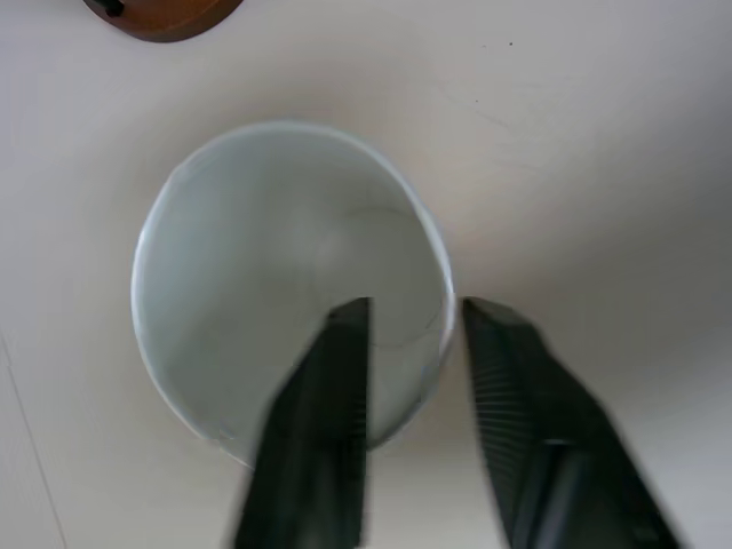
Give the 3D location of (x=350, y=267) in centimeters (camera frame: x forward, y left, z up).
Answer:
(14.3, 0.5, 0.3)

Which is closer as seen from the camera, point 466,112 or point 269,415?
point 269,415

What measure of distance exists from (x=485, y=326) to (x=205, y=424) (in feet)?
0.207

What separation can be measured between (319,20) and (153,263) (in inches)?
4.34

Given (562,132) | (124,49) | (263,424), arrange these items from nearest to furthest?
(263,424), (562,132), (124,49)

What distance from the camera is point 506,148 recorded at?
14.1cm

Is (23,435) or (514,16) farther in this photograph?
(23,435)

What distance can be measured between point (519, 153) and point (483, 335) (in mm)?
79

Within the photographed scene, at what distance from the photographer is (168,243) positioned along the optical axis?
0.102 meters

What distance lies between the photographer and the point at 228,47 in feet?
0.574

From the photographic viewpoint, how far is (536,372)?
69 millimetres

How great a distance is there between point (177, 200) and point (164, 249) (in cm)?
1.2

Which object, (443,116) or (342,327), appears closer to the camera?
(342,327)

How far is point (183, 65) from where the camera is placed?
0.182 m

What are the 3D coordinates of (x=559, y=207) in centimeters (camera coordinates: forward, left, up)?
(13.6, -5.9, 2.1)

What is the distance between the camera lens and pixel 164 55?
0.185 metres

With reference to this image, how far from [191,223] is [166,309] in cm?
2.0

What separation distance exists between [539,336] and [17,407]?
0.279 m

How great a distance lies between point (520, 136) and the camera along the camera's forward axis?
13.9 centimetres

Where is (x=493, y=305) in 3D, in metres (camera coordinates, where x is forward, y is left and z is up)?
(0.092, -0.026, -0.006)

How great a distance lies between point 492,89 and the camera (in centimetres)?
14.1

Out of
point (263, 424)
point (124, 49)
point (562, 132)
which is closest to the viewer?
point (263, 424)

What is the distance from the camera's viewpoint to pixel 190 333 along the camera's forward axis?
0.106 m
